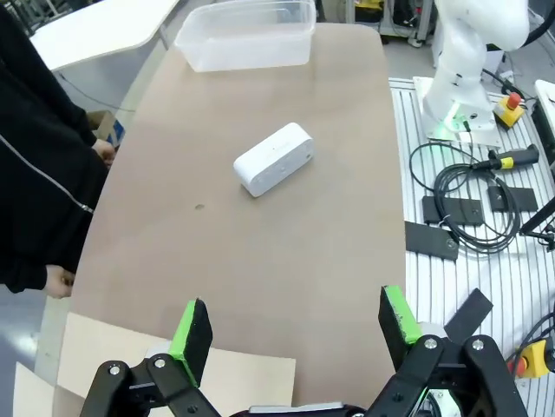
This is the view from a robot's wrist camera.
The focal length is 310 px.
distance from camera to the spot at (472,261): 58 cm.
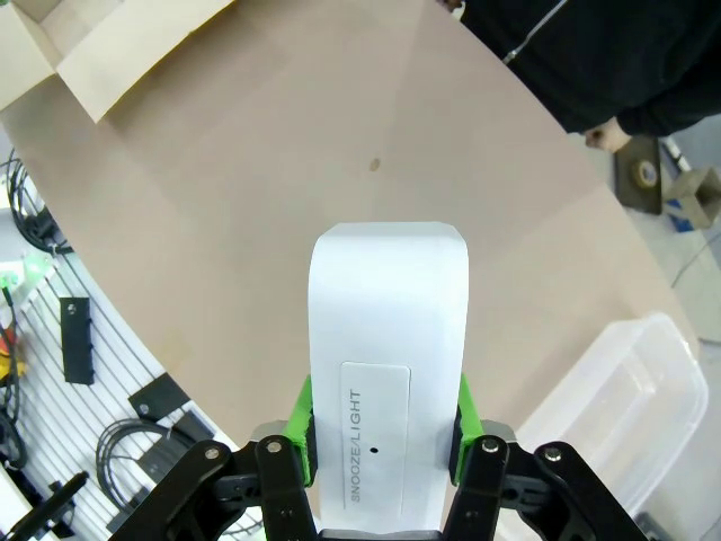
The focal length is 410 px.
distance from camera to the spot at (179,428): 59 cm.
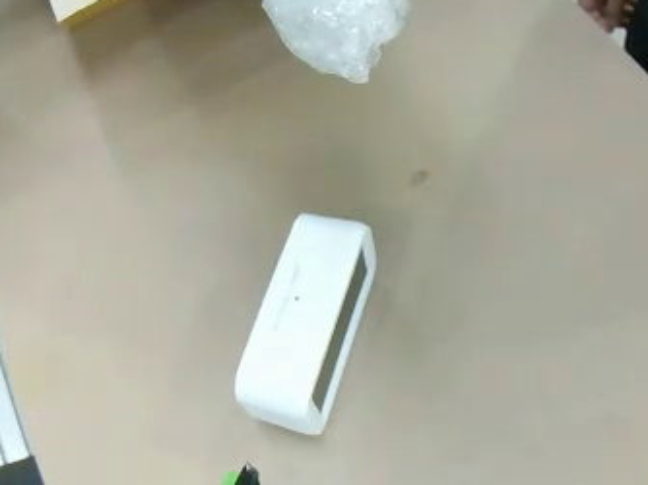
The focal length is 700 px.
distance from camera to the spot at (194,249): 54 cm.
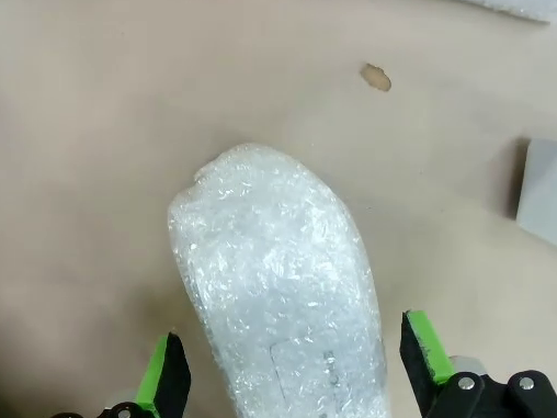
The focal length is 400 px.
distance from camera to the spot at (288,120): 18 cm.
